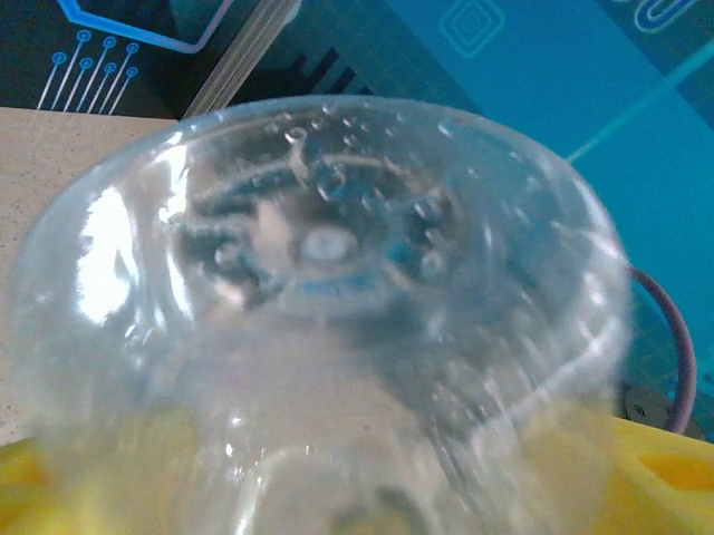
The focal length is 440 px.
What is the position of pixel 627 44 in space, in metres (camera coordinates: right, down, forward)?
(0.349, -0.288, 0.554)

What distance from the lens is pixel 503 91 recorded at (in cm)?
62.6

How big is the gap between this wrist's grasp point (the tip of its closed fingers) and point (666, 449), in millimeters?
55

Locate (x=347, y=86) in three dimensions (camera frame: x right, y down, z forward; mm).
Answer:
(-16, -299, 717)

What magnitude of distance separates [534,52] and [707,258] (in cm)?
36.3

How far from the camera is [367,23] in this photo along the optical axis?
0.679 m

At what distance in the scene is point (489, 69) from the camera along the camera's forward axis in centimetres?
62.6

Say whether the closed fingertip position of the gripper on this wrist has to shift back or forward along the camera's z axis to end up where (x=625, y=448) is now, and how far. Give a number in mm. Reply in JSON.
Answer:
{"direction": "back", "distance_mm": 22}

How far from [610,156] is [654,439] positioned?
24.59 inches

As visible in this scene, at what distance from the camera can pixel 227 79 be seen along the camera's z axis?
777mm

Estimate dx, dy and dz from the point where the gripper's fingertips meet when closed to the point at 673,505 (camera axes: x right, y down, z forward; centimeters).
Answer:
(3.9, -0.4, -3.8)

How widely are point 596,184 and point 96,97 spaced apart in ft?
2.427

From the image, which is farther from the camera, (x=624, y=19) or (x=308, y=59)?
(x=308, y=59)

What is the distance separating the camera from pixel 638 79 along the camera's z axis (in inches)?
21.96

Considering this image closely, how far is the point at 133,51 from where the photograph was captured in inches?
24.52

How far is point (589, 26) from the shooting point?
1.853 feet

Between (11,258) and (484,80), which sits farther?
(484,80)

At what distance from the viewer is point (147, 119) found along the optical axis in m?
0.751

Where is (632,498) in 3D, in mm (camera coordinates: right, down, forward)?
(40, 34, 62)

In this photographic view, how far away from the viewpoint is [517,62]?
2.000 ft

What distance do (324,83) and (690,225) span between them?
584 millimetres

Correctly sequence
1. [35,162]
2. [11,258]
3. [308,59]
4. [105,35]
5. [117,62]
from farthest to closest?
[308,59] → [117,62] → [105,35] → [35,162] → [11,258]

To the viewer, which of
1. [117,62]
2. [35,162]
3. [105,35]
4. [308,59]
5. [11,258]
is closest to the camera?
[11,258]

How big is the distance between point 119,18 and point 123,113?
174mm

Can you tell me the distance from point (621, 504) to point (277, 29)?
81.8 cm

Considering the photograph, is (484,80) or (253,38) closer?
(484,80)

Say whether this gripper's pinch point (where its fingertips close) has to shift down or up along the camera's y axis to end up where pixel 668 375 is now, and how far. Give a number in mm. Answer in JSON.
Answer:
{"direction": "down", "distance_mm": 126}
